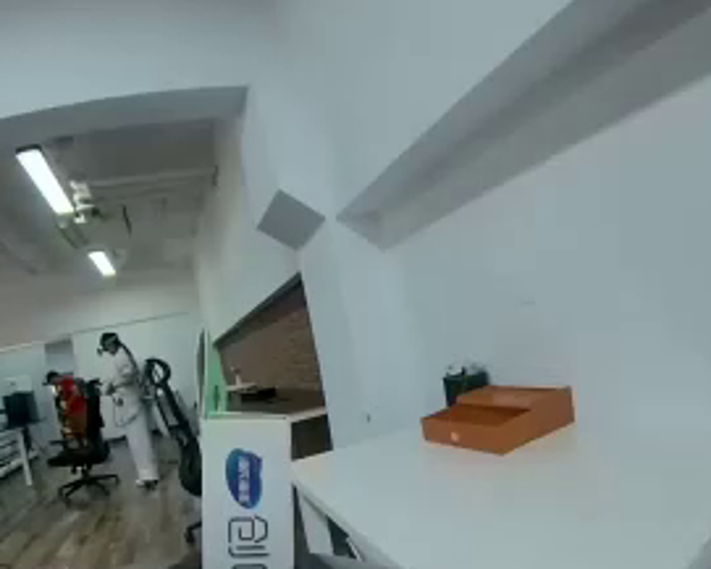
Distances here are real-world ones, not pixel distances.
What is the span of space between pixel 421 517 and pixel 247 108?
1.73m

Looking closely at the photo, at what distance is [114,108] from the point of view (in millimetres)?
1478

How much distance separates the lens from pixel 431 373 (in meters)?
1.41

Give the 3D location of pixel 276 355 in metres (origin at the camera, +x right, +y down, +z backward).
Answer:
(-0.652, 0.594, -3.264)

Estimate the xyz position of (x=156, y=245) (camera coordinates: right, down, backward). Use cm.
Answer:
(-287.4, -66.3, -535.7)

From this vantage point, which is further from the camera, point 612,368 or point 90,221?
point 90,221

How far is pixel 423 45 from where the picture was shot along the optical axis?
38.84 inches

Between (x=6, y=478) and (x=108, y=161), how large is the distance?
4.64 m

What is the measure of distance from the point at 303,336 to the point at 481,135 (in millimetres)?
1871

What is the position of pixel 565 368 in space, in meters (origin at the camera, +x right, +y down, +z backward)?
(0.515, 0.185, -0.943)

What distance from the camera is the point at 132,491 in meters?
3.00

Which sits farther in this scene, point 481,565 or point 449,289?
point 449,289

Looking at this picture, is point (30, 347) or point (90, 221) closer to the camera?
point (90, 221)

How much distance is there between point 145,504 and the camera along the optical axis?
8.709ft

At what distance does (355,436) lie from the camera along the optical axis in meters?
1.56

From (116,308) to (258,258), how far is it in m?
3.42

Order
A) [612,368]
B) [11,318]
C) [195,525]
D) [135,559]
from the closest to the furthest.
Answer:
[612,368], [135,559], [195,525], [11,318]

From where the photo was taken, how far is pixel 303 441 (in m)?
2.96

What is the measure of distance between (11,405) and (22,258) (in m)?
2.16

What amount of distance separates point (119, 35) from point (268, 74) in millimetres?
707

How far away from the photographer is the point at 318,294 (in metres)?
1.74

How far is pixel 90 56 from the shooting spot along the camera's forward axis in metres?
1.39

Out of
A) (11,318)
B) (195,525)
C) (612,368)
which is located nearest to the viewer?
(612,368)
